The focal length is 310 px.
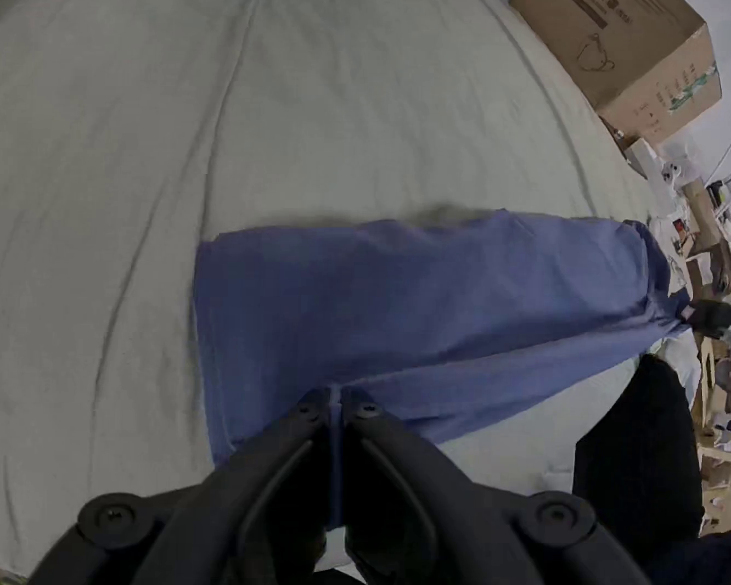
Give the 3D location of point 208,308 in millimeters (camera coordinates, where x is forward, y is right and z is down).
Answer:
(148, -80, 9)

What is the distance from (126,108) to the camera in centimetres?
14.6

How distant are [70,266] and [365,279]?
0.555ft

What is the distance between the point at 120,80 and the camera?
0.146 metres

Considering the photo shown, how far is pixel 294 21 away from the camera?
0.757 ft

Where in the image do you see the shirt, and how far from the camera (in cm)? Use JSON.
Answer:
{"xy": [404, 301], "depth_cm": 18.2}

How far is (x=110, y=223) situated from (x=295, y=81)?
6.96 inches

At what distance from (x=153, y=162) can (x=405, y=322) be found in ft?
0.595

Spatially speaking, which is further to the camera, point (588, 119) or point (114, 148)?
point (588, 119)

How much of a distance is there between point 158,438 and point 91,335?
0.063m

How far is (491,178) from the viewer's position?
27.2 centimetres

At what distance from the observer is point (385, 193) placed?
0.694 ft

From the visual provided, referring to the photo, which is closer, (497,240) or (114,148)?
(114,148)

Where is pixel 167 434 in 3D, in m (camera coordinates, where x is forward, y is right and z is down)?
(0.124, -0.095, 0.073)

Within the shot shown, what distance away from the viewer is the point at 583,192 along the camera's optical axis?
37.0 cm

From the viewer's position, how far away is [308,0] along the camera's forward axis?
252 mm

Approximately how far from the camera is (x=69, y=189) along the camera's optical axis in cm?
12.2

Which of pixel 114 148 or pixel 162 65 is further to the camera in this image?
pixel 162 65
